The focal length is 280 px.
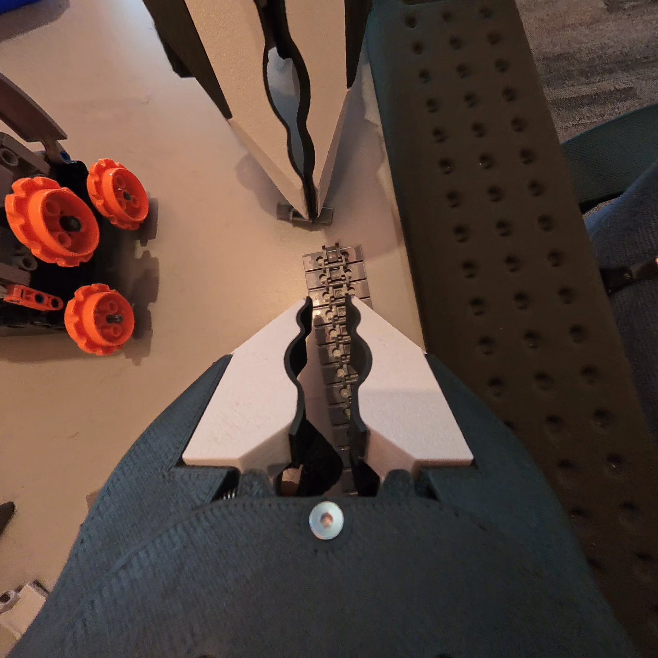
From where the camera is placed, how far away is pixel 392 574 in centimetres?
4.3

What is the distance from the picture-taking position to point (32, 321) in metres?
0.15

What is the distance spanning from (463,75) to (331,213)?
118mm

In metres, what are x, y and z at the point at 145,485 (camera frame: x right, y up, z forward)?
(-0.039, -0.033, 0.058)

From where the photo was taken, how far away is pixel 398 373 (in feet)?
0.28

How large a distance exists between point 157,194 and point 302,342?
0.583 ft

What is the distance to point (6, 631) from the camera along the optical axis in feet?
0.52

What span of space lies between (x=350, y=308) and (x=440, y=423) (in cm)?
6.6

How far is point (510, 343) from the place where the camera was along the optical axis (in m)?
0.15

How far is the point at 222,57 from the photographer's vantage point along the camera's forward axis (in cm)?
11.2

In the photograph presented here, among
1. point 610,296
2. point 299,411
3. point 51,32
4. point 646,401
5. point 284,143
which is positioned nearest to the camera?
point 299,411

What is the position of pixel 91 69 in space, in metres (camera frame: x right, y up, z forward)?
(-0.187, 0.205, 0.217)

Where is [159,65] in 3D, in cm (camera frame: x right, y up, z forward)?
(-13.1, 20.4, 21.4)

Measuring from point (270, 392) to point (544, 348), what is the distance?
5.73 inches

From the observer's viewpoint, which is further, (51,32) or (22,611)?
(51,32)

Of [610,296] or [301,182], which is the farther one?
[610,296]

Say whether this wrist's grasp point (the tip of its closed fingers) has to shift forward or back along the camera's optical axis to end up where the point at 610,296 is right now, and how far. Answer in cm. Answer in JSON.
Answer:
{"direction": "forward", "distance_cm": 3.9}

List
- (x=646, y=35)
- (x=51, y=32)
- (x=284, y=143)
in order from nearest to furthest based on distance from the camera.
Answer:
(x=284, y=143), (x=51, y=32), (x=646, y=35)

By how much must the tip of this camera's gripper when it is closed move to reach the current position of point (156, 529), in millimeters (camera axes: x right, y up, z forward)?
(-32, -53, -100)

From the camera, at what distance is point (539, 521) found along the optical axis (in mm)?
52

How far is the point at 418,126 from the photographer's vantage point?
0.17 meters

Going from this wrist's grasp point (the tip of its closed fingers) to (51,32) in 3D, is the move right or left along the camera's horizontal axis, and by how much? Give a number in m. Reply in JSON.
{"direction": "left", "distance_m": 0.226}

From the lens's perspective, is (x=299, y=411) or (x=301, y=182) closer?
(x=299, y=411)

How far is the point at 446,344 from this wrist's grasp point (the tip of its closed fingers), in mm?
69

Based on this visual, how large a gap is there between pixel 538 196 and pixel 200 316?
21.6 cm

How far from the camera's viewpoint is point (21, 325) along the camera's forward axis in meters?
0.15
